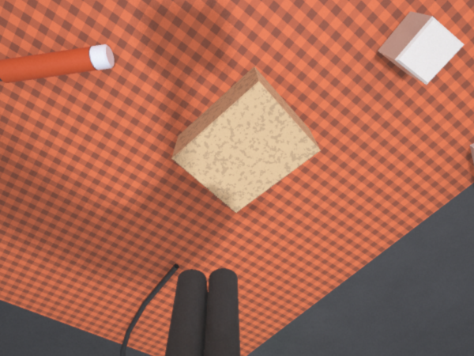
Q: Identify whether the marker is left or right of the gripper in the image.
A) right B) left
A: B
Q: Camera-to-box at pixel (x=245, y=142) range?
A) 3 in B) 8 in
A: B
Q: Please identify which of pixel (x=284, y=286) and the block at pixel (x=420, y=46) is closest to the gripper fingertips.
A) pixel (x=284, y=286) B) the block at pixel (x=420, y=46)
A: B
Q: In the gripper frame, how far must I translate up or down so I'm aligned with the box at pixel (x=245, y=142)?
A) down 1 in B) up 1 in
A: B
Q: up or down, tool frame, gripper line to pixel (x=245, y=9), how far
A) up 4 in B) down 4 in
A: A
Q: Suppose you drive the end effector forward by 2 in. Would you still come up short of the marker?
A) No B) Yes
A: B
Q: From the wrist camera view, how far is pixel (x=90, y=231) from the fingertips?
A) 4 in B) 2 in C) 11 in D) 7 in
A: D
